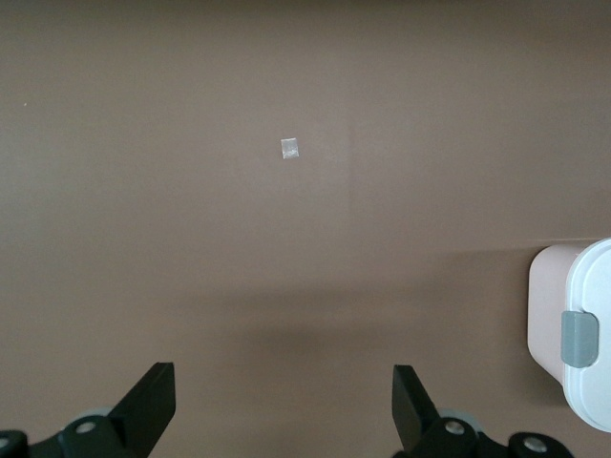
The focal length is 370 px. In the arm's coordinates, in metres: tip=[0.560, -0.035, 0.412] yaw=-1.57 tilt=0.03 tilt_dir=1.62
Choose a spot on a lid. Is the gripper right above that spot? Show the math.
Lid: at (586, 319)
Going straight down, the gripper lands at: (310, 252)
Offset right in the image: about 0.313 m
Offset up in the image: about -0.062 m
Image right, in the arm's axes = (cos(yaw), sin(yaw)) = (cos(-1.57), sin(-1.57)) = (0.001, -1.000)
Image up, in the arm's axes = (-sin(yaw), cos(yaw)) = (1.000, 0.001)
Move = offset right * image right + offset up * image up = 0.313 * (0.001, -1.000) + (-0.062) * (1.000, 0.001) = (-0.062, -0.313) m
New position = tip + move = (0.560, -0.035) + (-0.062, -0.313) = (0.498, -0.348) m
Length of the move = sqrt((-0.062)^2 + (-0.313)^2) = 0.319 m
Lined up (within 0.02 m)? 0.319 >= 0.02, so no
